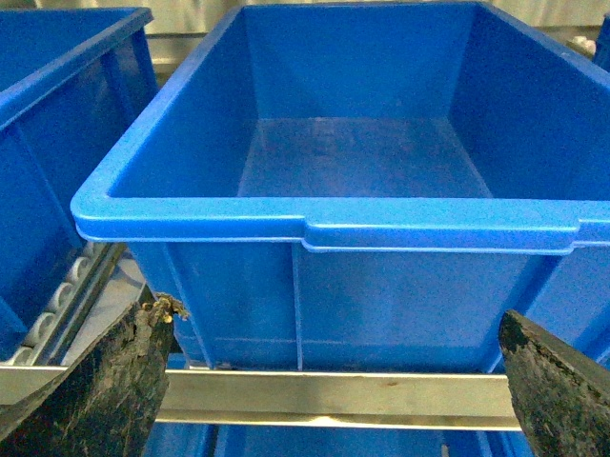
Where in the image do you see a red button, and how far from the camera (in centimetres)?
I don't see the red button anywhere in the frame.
Please give distance of the point at <44, 74> from the point at <438, 360>. Reply in plain English.
Looks like 41.1 centimeters.
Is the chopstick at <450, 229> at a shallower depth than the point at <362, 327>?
This photo doesn't show any chopstick.
